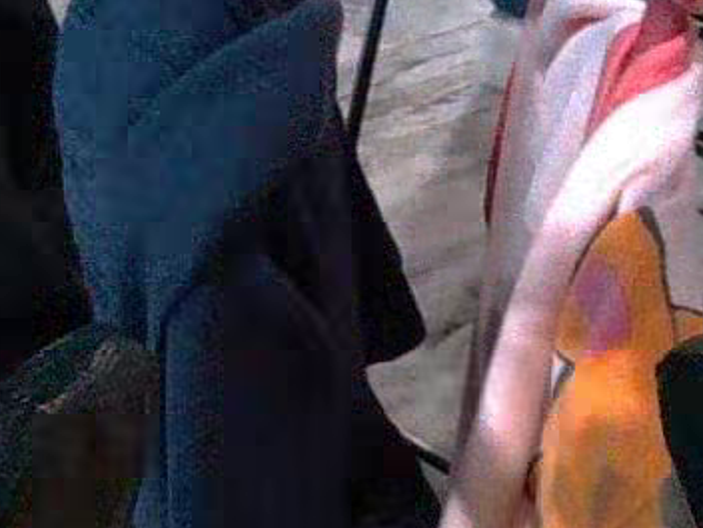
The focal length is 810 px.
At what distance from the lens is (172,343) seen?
14.8 cm

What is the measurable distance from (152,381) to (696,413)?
0.066 m

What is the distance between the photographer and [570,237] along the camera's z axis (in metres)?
0.180

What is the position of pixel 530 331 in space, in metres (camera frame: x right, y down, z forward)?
(0.042, 0.016, 0.188)

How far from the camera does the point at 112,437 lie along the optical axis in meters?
0.085

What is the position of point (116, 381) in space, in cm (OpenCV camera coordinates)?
(-2.6, 1.3, 8.8)

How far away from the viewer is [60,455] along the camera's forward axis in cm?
7.2

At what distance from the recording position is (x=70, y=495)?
0.073 metres

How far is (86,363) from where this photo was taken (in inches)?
3.34

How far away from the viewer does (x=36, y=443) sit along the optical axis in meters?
0.069

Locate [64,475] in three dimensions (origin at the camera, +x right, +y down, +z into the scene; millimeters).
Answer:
(-26, 19, 72)

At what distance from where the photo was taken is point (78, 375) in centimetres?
8.1

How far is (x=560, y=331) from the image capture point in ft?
0.596
